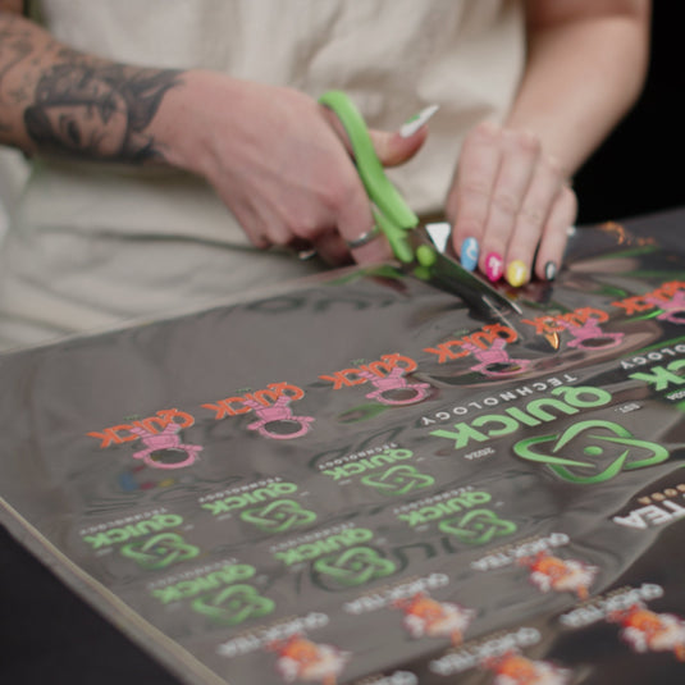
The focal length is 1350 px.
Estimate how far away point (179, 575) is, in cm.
51.8
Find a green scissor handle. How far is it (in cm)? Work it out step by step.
Position in the image: (374, 177)
Edges: (336, 91), (412, 260)
Size in the image = sqrt((412 - 336)**2 + (260 - 91)**2) = 185 px
Actual size ~ 10.2 cm
Distance from the camera = focal length * actual size / size in the image = 1350 * 10.2 / 185 = 74.4 cm
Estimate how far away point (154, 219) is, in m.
0.815
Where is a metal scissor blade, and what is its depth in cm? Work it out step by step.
Position in the image: (456, 277)
Edges: (407, 238), (521, 314)
Size in the image = sqrt((521 - 407)**2 + (314 - 238)**2) = 137 px
Actual size ~ 7.1 cm
Distance from the camera = focal length * actual size / size in the image = 1350 * 7.1 / 137 = 70.0 cm
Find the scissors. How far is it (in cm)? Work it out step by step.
Position in the image: (406, 222)
Edges: (319, 99), (485, 314)
Size in the image = sqrt((485 - 319)**2 + (314 - 99)**2) = 272 px
Actual size ~ 14.9 cm
Distance from the camera = focal length * actual size / size in the image = 1350 * 14.9 / 272 = 74.0 cm
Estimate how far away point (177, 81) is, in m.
0.768
